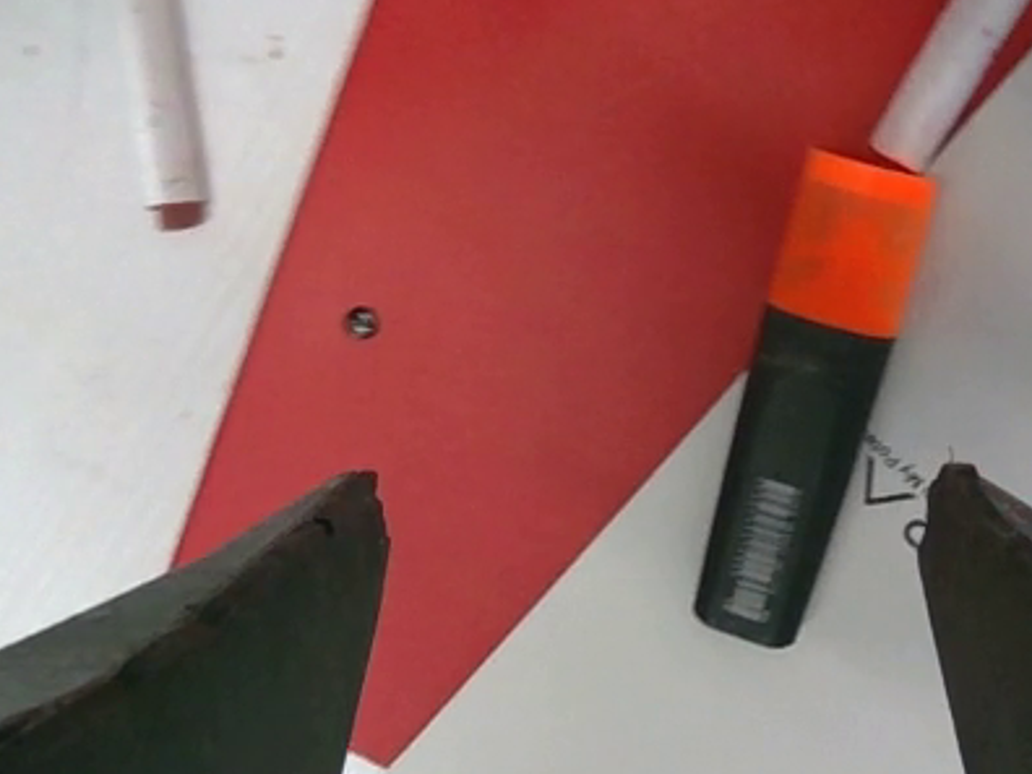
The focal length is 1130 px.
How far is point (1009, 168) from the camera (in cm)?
22.6
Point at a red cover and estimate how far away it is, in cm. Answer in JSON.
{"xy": [579, 121], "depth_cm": 24.2}
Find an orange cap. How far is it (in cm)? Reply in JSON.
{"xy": [863, 207], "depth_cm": 22.0}
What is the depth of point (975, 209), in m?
0.23
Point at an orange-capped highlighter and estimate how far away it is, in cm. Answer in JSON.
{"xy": [840, 290], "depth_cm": 22.3}
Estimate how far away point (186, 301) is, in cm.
29.3
